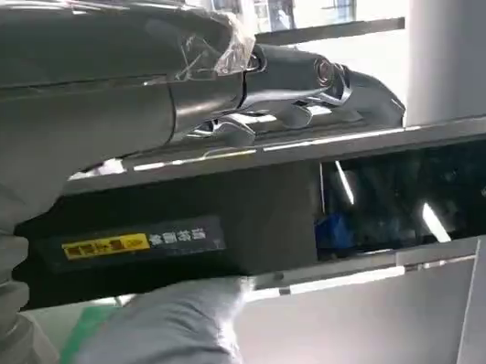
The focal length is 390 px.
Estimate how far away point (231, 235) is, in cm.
45.8
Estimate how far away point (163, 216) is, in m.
0.435
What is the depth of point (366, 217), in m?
0.462
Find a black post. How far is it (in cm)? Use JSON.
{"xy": [269, 219], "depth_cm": 45.2}
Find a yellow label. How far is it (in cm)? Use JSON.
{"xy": [104, 246], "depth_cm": 44.9}
